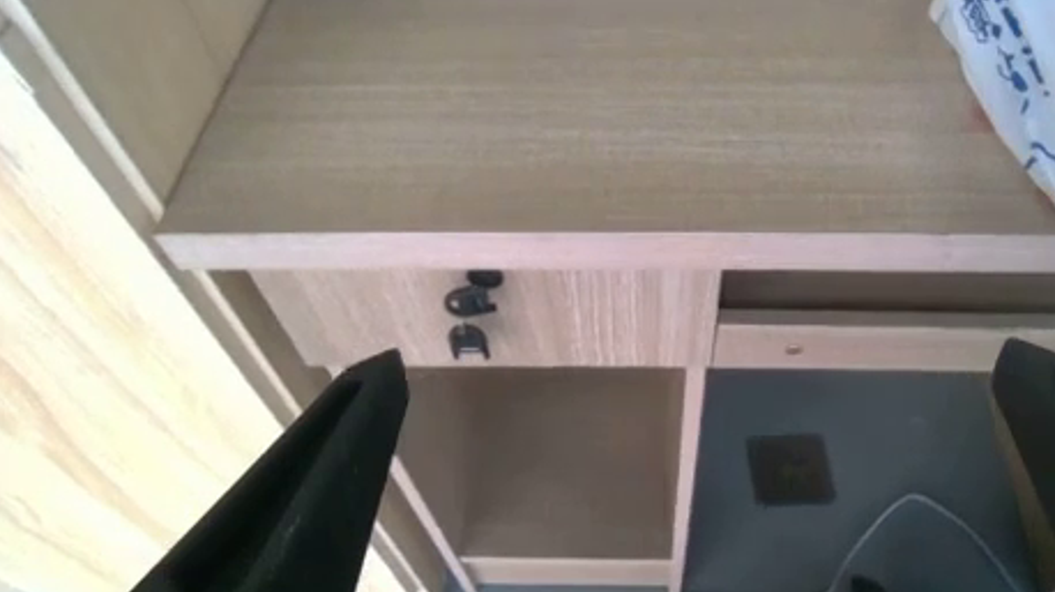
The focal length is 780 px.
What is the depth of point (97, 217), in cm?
43.9
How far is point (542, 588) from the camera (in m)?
1.097
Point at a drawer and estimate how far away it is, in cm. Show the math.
Location: (577, 319)
Opposite edges: (277, 317), (715, 317)
Apparent size = 715 - 277 = 438 px
Actual size ≈ 29.9 cm
Depth = focal length × actual size / apparent size = 780 × 29.9 / 438 = 53.2 cm
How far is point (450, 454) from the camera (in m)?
0.942
